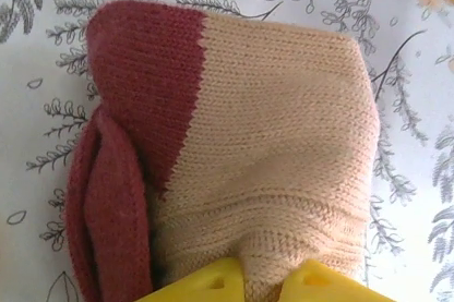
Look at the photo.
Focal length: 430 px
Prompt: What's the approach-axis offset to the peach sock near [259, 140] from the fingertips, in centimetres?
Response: 1.0

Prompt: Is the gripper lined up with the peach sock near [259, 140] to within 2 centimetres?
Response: no

